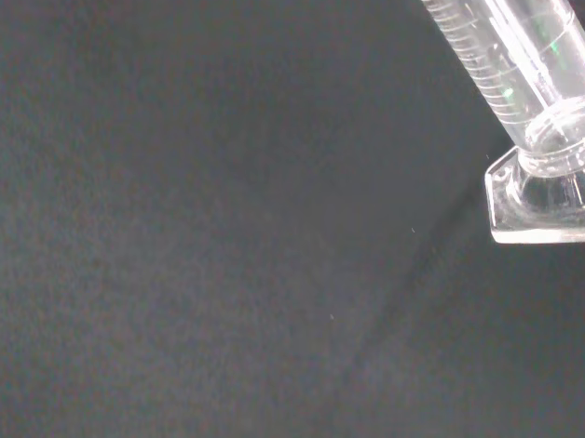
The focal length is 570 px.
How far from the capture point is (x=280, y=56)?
291mm

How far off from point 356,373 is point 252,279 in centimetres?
8.4

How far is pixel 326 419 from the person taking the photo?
32.8cm

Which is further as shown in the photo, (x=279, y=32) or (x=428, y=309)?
(x=428, y=309)

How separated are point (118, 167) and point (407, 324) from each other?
182mm

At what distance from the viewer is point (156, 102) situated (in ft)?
0.922

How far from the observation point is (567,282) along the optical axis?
0.351 m

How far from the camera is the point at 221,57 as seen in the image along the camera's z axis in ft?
0.933

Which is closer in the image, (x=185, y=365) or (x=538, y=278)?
(x=185, y=365)

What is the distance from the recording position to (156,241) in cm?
29.2

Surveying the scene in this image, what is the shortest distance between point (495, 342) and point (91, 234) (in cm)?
24.0

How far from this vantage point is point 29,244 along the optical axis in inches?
10.96

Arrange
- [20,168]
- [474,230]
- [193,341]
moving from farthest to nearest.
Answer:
[474,230] → [193,341] → [20,168]

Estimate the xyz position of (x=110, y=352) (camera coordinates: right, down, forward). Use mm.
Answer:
(-94, 69, 295)

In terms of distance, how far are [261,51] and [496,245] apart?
175 millimetres

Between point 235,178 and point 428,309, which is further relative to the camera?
point 428,309

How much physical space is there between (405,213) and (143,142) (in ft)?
0.481

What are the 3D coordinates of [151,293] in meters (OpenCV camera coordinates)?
(-0.073, 0.039, 0.295)

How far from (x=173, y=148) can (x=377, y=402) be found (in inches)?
7.34

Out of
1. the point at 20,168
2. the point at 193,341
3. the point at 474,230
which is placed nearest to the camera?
the point at 20,168

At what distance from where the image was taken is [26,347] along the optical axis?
11.25 inches

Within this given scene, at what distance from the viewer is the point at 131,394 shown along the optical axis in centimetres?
30.1

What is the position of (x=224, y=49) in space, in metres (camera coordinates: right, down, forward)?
(-0.034, -0.084, 0.284)
